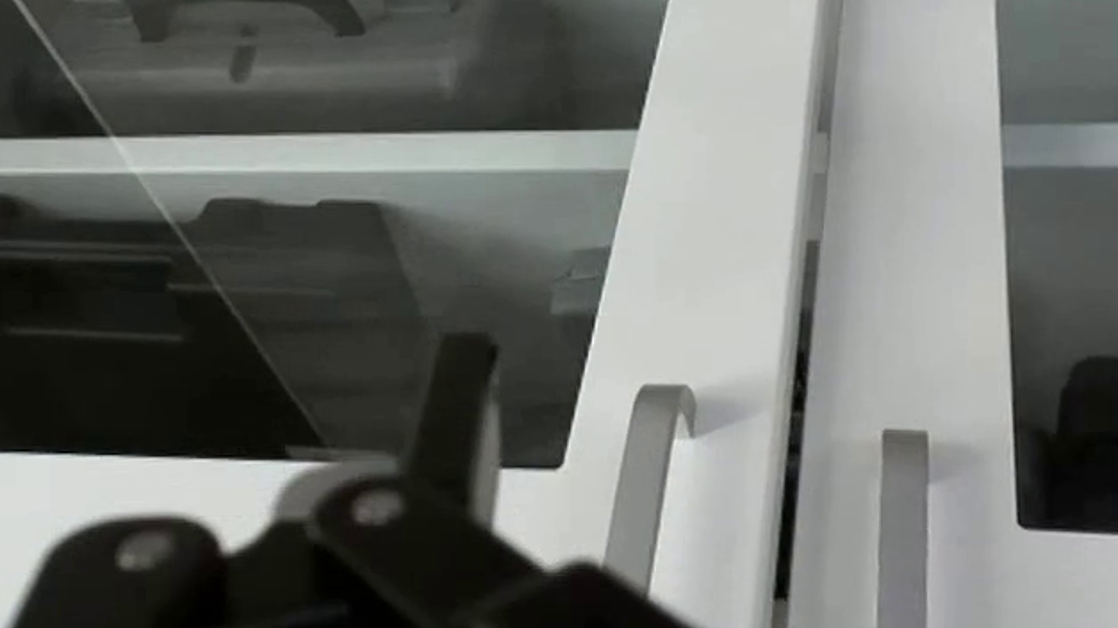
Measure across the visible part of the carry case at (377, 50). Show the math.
True span ≈ 31.0 cm
Edge pixels: (56, 50), (562, 50)
Span in pixels = 562 - 56 = 506 px
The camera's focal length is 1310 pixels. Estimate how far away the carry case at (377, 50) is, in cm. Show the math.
Distance from the camera = focal length * true span / span in pixels = 1310 * 31.0 / 506 = 80.3 cm
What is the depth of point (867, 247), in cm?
45.9
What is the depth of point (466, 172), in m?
0.600
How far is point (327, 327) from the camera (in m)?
0.660
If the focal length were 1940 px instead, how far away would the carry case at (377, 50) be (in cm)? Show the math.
Distance from the camera = focal length * true span / span in pixels = 1940 * 31.0 / 506 = 118.9 cm
